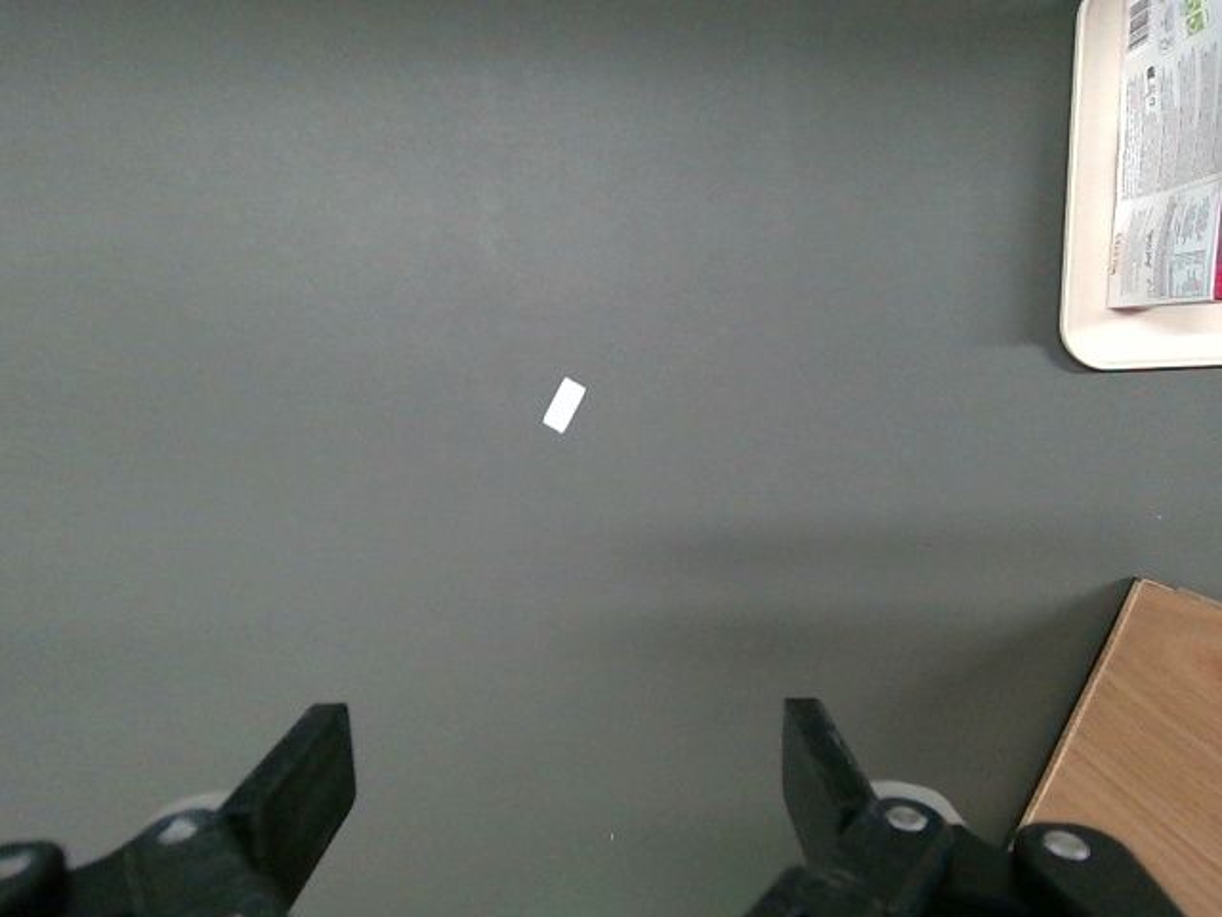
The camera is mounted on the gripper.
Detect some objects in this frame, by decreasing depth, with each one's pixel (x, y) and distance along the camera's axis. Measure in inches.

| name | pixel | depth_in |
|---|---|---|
| small white paper piece | [569, 394] | 21.5 |
| white tray | [1100, 337] | 20.5 |
| brown wooden box | [1137, 759] | 19.6 |

